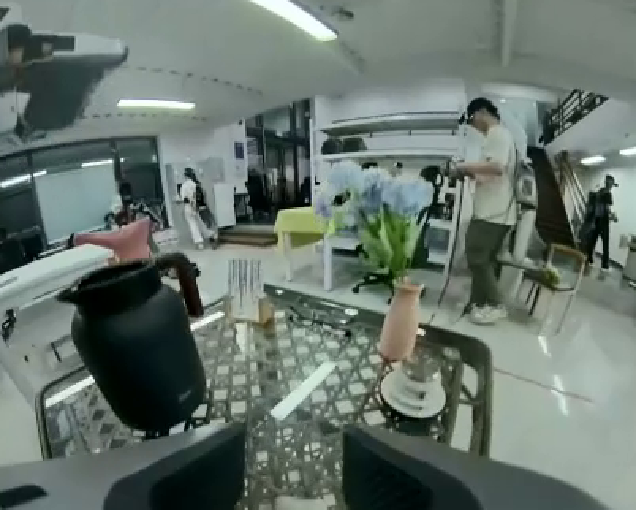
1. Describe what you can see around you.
You are facing a table with a lattice pattern, holding a dark pitcher, a vase of flowers and a small stack of dishware. Behind it is a bright indoor space with shelves, a cloth-covered table, a chair and a staircase. A few people are standing or walking around the room.
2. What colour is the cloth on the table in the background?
The cloth is yellow-green.
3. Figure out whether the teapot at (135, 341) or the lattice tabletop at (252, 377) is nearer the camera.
the teapot
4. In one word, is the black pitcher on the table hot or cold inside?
Unknown
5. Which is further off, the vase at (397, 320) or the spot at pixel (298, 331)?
the spot at pixel (298, 331)
